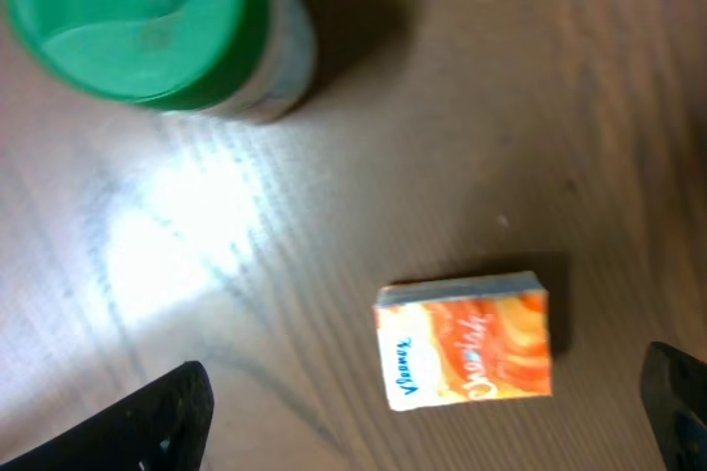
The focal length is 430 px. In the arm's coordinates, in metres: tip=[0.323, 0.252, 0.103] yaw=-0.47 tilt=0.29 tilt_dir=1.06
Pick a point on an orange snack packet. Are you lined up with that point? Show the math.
Orange snack packet: at (464, 346)
Spot straight below the gripper: (413, 272)
Offset right in the picture ≈ 0.021 m
Offset up in the picture ≈ -0.024 m
Picture right, in the arm's axes = (cos(yaw), sin(yaw)) = (cos(-0.47), sin(-0.47)) = (0.892, -0.453)
Picture up, in the arm's axes = (-sin(yaw), cos(yaw)) = (0.453, 0.892)
Move = offset right * picture right + offset up * picture up = 0.021 * (0.892, -0.453) + (-0.024) * (0.453, 0.892) = (0.008, -0.031) m
New position = tip + move = (0.323, 0.252) + (0.008, -0.031) = (0.331, 0.221) m
Distance to move = sqrt(0.008^2 + (-0.031)^2) = 0.032 m
Lined up (within 0.02 m)? 0.032 >= 0.02, so no
